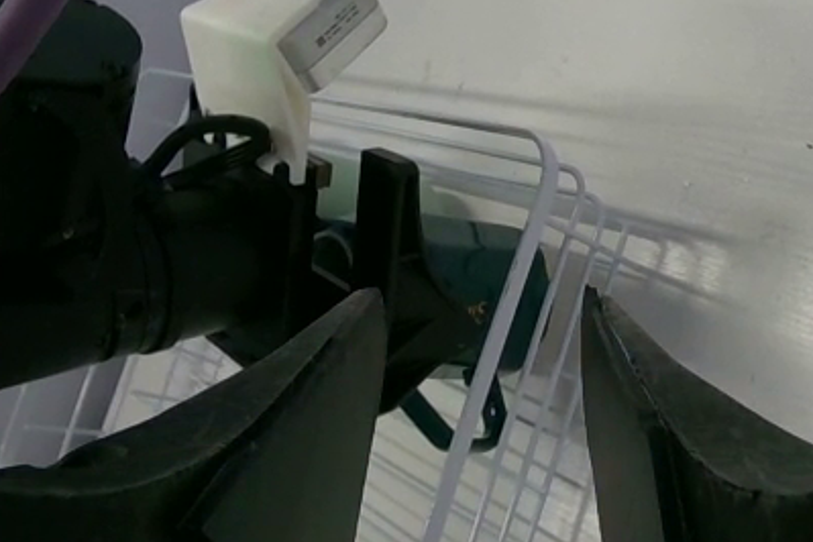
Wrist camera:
The approach-axis offset between the TCP and the dish rack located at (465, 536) is 61 mm.
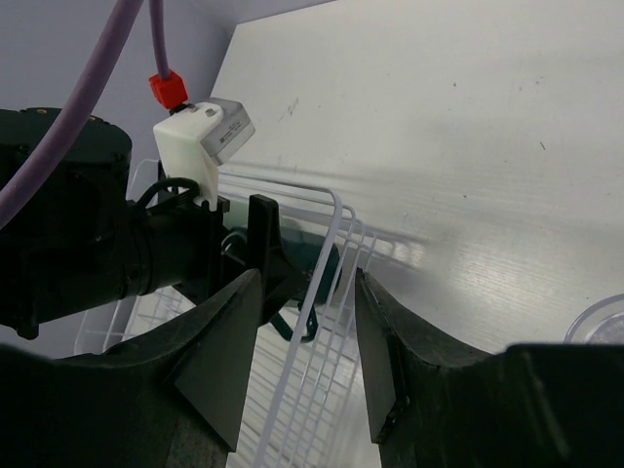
The approach-axis offset between the TCP and the dish rack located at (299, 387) is 59 mm.
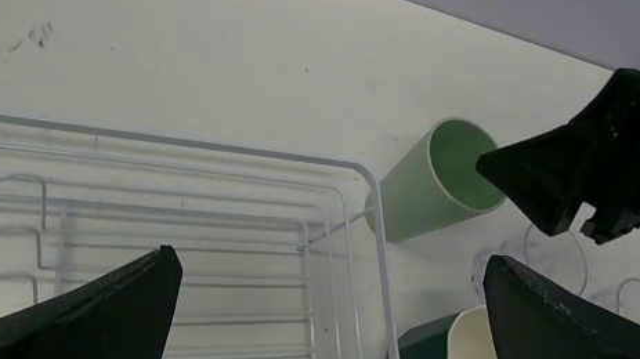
The approach-axis offset between the TCP and the pale green tumbler is 203 mm.
